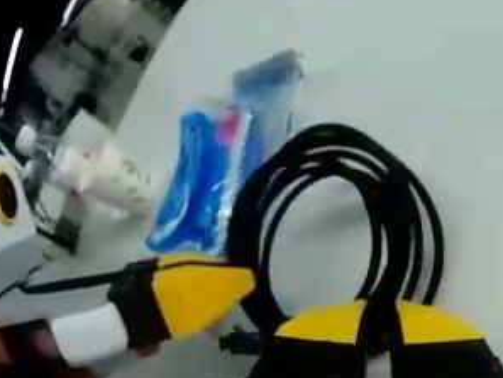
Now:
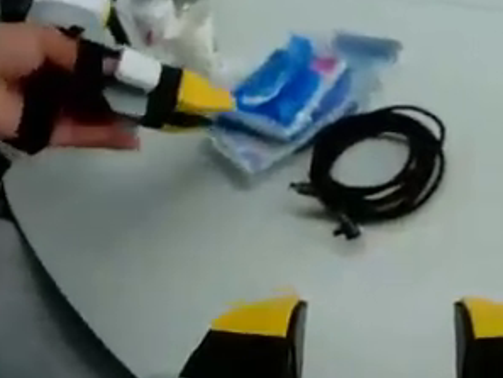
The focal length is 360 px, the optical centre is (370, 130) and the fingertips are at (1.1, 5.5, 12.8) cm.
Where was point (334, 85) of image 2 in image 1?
[245, 150]
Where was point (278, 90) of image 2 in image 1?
[188, 199]
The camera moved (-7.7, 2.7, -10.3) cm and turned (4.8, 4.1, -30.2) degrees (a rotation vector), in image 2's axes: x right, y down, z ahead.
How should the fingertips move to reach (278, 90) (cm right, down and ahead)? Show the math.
Same point in image 1: (188, 199)
Lens distortion: too large to triangulate
Estimated depth ≈ 32.8 cm
Right of the camera ≈ -8.7 cm
Down from the camera ≈ -3.8 cm
Offset = (right, down, depth) - fingertips = (-8.7, -3.8, 32.8) - (1.1, 5.5, 12.8) = (-9.8, -9.3, 20.0) cm
Would closing now pinch that exact spot? no
